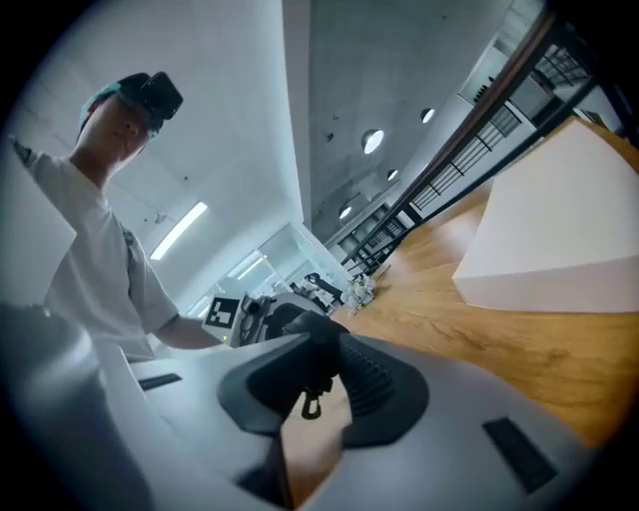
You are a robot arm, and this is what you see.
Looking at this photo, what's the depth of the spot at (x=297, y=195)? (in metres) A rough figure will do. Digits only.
2.3

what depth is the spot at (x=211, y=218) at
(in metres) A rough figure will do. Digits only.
2.2

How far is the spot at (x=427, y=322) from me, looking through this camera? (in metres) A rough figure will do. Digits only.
0.2

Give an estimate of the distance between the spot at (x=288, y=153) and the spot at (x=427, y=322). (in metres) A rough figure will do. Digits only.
2.0

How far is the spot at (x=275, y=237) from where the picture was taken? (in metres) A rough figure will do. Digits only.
3.0

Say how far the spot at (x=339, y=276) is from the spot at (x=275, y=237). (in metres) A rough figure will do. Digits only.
1.6

